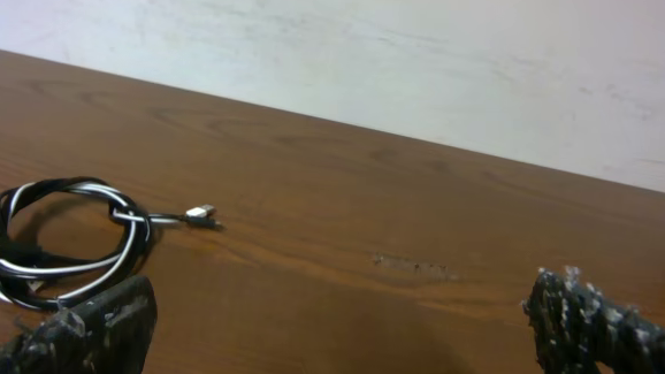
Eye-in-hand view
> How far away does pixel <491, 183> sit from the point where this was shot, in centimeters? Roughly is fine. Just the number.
51
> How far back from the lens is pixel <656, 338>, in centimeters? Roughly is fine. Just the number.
6
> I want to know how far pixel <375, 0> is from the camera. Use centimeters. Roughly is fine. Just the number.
51
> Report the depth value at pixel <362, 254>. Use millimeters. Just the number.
357
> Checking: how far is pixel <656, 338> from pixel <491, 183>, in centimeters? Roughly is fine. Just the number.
48
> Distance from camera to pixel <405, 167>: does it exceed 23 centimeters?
Yes.
